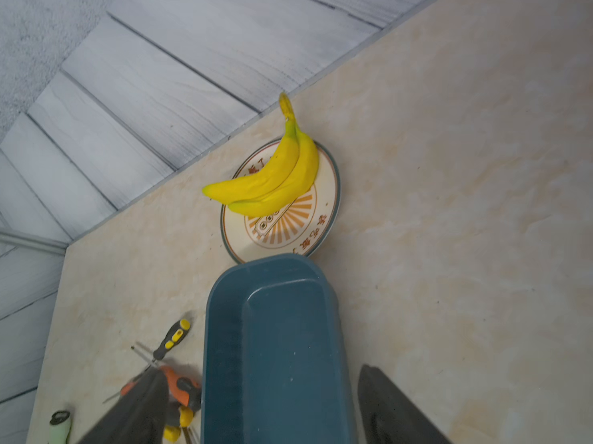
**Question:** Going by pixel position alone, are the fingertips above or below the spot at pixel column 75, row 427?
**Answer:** above

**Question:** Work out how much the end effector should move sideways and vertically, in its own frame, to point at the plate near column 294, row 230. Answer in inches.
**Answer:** 1.6 inches right, 3.7 inches down

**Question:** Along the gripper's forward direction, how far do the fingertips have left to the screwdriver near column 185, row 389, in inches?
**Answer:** 6.8 inches

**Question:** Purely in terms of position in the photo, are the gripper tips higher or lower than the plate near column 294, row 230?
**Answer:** lower

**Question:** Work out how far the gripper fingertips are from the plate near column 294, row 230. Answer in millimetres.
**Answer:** 285 millimetres

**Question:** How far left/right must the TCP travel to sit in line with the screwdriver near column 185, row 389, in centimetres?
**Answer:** 11.1 centimetres left

